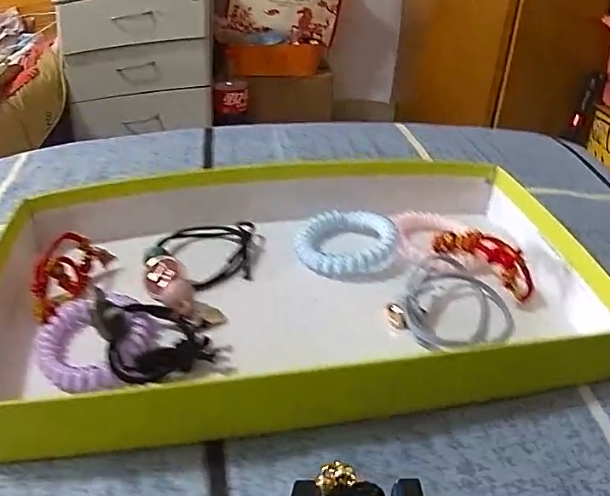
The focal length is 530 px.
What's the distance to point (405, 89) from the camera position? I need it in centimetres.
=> About 166.4 centimetres.
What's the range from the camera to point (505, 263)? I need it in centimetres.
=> About 23.7 centimetres.
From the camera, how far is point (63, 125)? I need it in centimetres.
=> About 126.9 centimetres.
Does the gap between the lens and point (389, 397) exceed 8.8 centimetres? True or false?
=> True.
